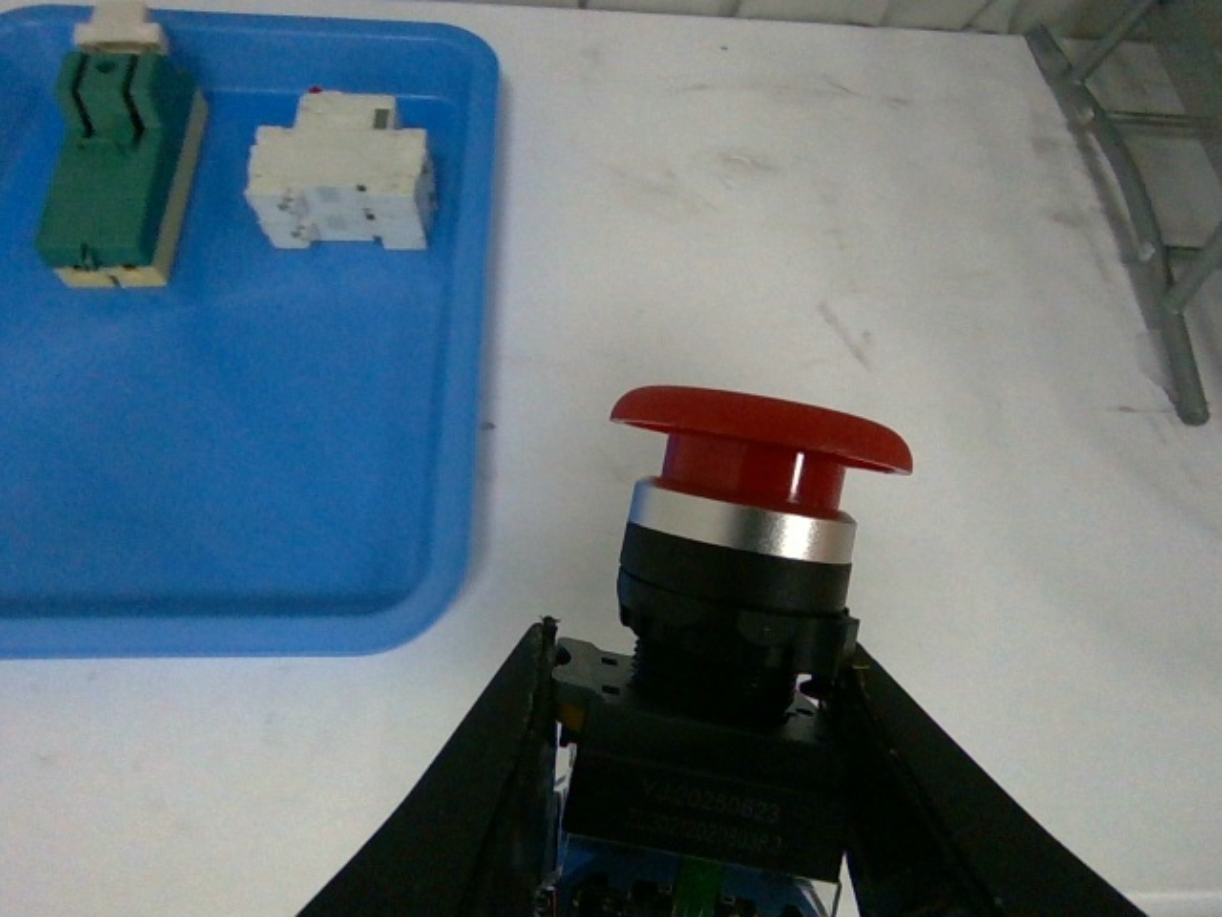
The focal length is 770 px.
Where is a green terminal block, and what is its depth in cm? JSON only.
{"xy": [134, 109], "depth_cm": 34.2}
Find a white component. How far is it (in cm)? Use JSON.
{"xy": [340, 176], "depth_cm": 34.0}
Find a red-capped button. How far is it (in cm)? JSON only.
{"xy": [753, 449], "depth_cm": 8.5}
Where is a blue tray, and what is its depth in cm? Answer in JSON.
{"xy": [287, 507], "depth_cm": 30.9}
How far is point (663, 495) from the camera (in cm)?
8.9
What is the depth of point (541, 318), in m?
0.360
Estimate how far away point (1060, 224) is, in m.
0.417
